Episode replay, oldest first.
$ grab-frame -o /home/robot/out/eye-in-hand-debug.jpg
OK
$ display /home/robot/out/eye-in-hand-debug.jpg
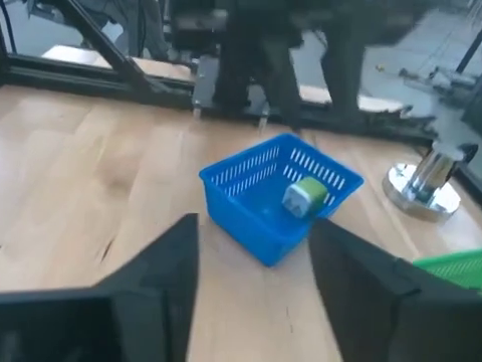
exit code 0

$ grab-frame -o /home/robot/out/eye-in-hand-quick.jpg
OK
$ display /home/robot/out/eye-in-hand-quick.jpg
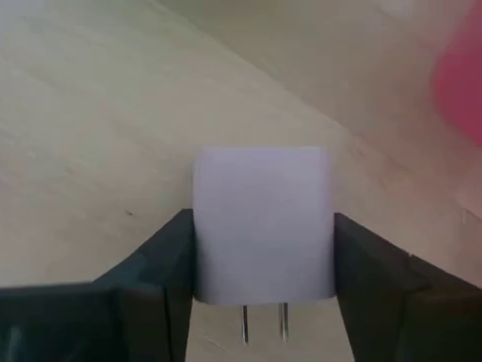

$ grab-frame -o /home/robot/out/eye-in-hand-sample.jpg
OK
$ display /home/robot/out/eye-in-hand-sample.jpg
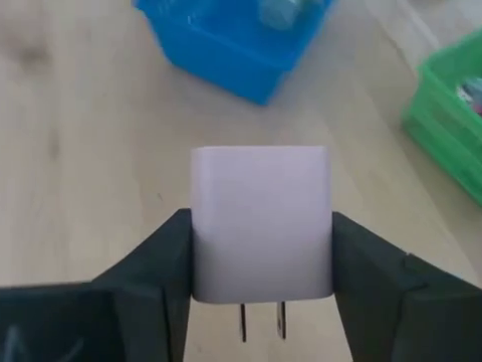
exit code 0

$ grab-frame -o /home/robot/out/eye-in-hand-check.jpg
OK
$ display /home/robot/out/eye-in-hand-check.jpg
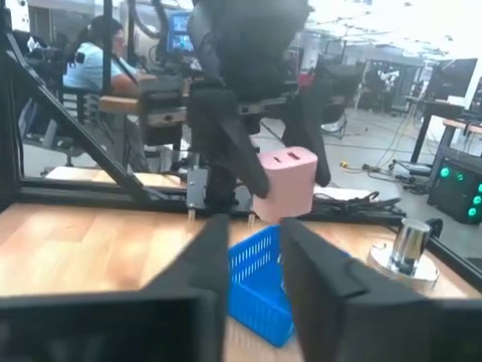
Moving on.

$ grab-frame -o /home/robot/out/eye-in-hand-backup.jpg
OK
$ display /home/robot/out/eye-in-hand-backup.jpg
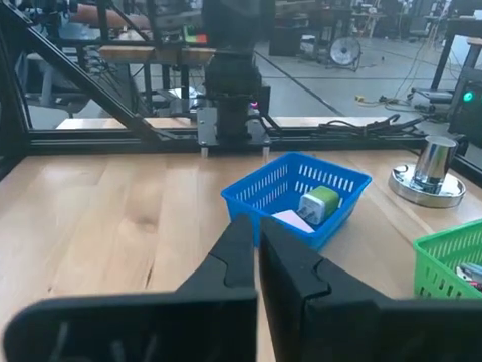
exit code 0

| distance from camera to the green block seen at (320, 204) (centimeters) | 38 |
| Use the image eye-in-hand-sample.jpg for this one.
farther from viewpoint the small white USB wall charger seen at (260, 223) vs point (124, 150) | point (124, 150) |
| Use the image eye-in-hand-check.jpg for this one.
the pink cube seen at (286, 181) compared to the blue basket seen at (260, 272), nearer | pink cube |
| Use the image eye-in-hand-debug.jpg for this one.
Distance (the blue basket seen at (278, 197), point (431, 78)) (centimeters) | 421 |
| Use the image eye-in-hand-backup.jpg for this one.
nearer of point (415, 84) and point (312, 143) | point (312, 143) |
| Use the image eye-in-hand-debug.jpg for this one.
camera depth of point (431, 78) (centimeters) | 379 |
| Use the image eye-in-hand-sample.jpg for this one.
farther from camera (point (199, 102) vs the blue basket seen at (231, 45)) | point (199, 102) |
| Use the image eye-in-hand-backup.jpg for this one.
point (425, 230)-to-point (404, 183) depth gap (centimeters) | 7 |
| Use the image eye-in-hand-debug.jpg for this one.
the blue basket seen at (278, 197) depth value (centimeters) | 40 |
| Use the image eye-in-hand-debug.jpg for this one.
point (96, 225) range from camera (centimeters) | 31 |
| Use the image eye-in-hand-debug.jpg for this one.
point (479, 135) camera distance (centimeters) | 308 |
